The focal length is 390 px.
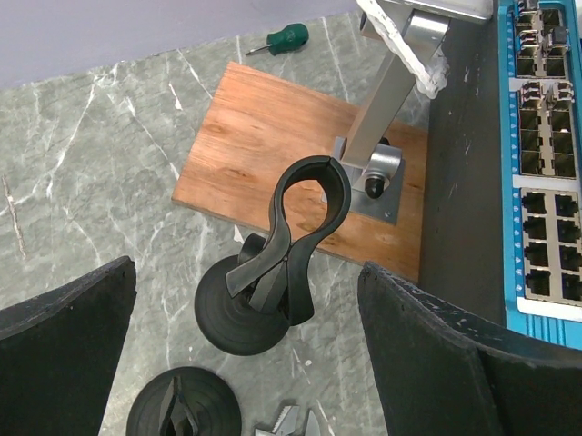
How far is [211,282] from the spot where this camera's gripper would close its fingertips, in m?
0.29

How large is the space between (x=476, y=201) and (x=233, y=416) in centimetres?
29.8

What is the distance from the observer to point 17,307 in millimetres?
90

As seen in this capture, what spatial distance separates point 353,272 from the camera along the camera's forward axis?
1.577 feet

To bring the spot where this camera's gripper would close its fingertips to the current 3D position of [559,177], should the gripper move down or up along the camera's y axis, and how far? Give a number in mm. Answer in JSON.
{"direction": "up", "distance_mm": 39}

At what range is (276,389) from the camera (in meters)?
0.41

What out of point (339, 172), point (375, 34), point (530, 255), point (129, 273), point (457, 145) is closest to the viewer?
point (129, 273)

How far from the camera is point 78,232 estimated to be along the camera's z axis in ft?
1.37

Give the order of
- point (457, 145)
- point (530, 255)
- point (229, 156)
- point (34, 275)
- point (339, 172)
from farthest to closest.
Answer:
point (229, 156) → point (34, 275) → point (457, 145) → point (339, 172) → point (530, 255)

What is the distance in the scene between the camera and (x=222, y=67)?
0.55 m

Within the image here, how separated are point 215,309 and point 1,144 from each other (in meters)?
0.32

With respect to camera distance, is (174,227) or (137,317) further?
(174,227)

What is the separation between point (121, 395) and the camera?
37.3 centimetres

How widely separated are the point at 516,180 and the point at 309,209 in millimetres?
287

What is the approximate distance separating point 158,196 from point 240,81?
7.78 inches

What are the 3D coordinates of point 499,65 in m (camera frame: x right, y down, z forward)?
(0.125, -0.092, 0.245)

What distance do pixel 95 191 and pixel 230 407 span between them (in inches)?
11.10

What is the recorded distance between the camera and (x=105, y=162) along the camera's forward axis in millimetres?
455

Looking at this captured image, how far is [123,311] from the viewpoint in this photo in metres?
0.13

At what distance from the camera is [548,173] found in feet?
0.69

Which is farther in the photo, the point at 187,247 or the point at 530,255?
the point at 187,247

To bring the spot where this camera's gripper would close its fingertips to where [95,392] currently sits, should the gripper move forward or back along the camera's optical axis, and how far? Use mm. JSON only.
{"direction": "back", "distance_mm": 39}

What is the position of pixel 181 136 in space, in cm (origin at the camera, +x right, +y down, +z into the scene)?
(-14.0, -10.4, 49.2)

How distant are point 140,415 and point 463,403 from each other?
368 millimetres

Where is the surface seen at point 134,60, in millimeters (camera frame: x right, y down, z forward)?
(-213, -214, 518)

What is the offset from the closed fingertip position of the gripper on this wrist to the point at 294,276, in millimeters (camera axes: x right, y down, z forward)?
(18, 14, 68)

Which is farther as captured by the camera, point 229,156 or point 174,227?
point 229,156
